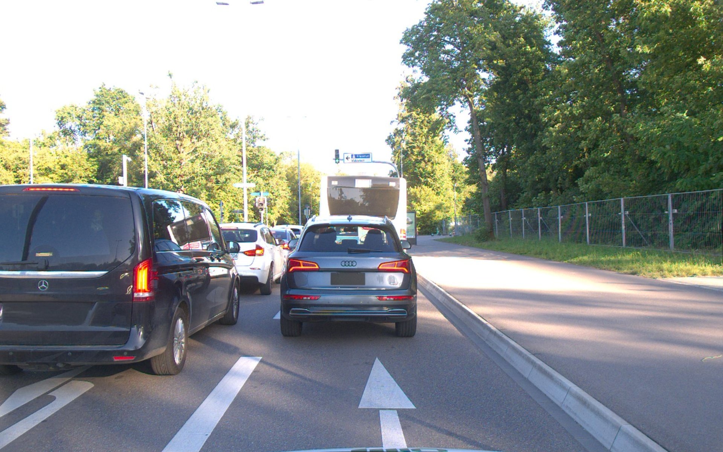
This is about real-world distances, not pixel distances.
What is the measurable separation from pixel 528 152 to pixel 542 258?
1832 cm

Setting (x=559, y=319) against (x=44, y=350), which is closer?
(x=44, y=350)

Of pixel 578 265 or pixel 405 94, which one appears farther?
pixel 405 94

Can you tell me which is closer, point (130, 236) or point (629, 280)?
point (130, 236)

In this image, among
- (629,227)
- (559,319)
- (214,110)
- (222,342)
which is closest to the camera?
(222,342)

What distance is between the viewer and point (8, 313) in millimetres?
5294

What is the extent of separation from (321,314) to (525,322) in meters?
2.91

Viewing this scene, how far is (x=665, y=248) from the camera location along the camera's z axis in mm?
19162

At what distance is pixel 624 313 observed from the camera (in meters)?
8.95

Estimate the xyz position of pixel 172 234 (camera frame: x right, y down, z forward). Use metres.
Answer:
(-1.95, 0.11, 6.08)

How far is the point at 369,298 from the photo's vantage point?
761 centimetres

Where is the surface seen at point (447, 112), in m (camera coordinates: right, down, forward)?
(5.75, -7.51, 43.49)

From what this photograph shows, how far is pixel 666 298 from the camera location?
10370 millimetres

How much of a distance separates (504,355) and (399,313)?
1.36 meters

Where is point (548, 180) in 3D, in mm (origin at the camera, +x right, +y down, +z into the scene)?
(11329, -2468, 37963)

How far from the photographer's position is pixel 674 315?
8.59m

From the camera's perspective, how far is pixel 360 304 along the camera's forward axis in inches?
299

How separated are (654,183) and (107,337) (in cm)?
2335

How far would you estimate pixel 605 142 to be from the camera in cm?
2812

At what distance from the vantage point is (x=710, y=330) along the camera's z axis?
7.43 meters

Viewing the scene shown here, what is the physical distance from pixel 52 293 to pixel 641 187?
2227 cm

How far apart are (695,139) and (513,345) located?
14679 millimetres

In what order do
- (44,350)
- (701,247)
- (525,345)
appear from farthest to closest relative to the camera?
1. (701,247)
2. (525,345)
3. (44,350)
